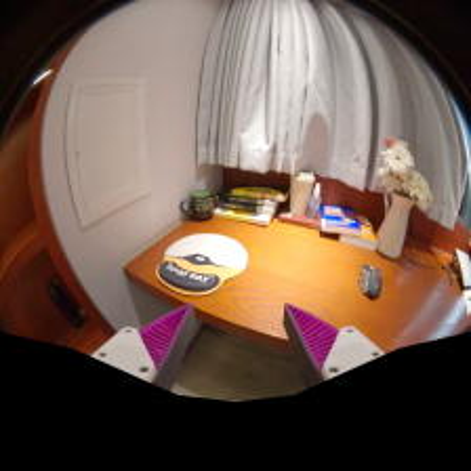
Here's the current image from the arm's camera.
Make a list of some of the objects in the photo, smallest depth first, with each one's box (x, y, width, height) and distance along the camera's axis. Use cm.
black computer mouse: [357, 265, 26, 34]; 34.8 cm
mouse pad: [156, 233, 92, 63]; 45.5 cm
blue book: [322, 204, 40, 32]; 58.4 cm
clear spray bottle: [307, 183, 15, 36]; 60.9 cm
beige tumbler: [290, 172, 25, 42]; 61.0 cm
dark green mug: [181, 189, 33, 32]; 63.8 cm

